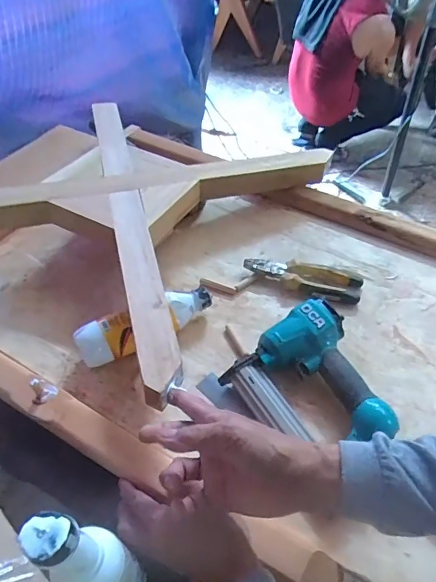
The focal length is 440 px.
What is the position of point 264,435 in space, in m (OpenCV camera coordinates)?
(0.038, 0.118, 0.344)

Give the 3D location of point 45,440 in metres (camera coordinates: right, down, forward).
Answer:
(-0.214, 0.188, 0.538)

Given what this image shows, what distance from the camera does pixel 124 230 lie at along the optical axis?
610 mm

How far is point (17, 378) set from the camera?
546 mm

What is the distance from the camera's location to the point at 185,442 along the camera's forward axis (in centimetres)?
35.0

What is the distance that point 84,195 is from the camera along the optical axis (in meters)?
0.662

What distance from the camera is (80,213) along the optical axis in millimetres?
640

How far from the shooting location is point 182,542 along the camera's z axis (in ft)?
1.213

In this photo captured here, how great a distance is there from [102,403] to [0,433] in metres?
0.132

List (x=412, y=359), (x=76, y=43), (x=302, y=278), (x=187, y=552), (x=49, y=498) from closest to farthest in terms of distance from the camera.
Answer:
(x=187, y=552)
(x=49, y=498)
(x=412, y=359)
(x=302, y=278)
(x=76, y=43)

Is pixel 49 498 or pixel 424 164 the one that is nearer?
pixel 49 498

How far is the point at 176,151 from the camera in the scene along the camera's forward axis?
0.878 meters

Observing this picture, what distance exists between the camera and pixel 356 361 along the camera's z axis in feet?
1.839

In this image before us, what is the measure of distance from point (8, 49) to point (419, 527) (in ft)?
3.752

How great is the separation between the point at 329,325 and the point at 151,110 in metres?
1.160

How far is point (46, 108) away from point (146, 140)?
420 mm

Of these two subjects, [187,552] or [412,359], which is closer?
[187,552]

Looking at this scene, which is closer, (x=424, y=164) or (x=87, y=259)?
(x=87, y=259)

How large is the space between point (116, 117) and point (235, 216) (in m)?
0.281

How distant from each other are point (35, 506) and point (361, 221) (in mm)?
615

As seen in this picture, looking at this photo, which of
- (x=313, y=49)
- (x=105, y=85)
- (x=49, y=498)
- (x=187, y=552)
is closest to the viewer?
(x=187, y=552)

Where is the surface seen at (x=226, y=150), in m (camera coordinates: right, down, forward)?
(0.051, -0.700, 2.308)

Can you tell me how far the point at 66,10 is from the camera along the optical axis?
1.057m
